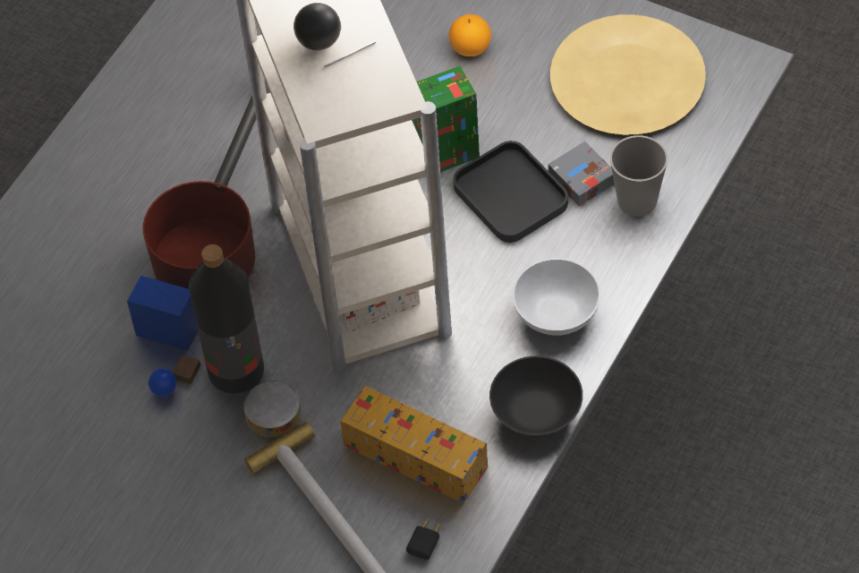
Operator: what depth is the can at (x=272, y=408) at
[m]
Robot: Approximately 3.78 m
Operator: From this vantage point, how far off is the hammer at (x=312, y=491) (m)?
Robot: Approximately 3.71 m
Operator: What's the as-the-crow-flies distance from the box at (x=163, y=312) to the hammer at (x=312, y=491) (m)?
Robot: Approximately 0.37 m
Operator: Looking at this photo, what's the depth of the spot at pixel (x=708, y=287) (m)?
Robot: Approximately 4.92 m
